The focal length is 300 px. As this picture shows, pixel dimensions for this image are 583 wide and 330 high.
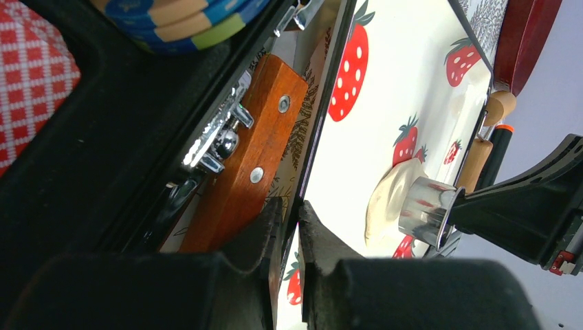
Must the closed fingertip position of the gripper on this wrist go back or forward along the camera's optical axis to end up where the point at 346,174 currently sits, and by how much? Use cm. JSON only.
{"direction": "forward", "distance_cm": 4.9}

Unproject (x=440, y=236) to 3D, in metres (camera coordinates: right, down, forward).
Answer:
(0.128, 0.060, 0.255)

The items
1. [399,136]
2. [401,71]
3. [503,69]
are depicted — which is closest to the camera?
[401,71]

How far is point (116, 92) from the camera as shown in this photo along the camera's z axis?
0.061m

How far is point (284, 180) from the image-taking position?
139mm

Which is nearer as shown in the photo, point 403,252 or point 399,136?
point 399,136

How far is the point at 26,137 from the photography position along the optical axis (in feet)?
0.184

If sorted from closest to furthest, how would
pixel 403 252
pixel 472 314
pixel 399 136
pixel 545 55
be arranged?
pixel 472 314, pixel 399 136, pixel 403 252, pixel 545 55

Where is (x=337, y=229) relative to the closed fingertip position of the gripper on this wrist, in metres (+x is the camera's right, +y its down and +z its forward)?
(0.034, 0.026, 0.066)

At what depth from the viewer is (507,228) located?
249mm

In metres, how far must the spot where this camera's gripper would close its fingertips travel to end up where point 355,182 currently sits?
0.079

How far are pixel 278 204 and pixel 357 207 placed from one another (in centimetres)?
11.2

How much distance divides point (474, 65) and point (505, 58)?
0.150m

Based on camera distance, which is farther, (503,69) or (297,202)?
(503,69)

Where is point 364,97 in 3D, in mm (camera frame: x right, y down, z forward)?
(44, -43, 181)

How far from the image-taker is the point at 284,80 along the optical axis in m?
0.113

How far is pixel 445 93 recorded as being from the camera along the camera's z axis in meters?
0.293

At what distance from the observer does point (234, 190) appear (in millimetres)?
106

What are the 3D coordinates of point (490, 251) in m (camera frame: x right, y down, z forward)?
(0.496, 0.209, 0.734)

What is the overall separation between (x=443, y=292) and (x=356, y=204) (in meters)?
0.197

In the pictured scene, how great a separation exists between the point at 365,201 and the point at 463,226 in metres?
0.107

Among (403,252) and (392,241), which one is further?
(403,252)

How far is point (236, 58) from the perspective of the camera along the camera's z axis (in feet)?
0.219

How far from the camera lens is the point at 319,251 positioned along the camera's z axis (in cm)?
8.2

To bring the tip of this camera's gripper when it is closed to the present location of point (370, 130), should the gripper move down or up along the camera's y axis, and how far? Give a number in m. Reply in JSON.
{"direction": "up", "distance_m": 0.044}

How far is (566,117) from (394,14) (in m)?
0.719

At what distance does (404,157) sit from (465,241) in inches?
25.41
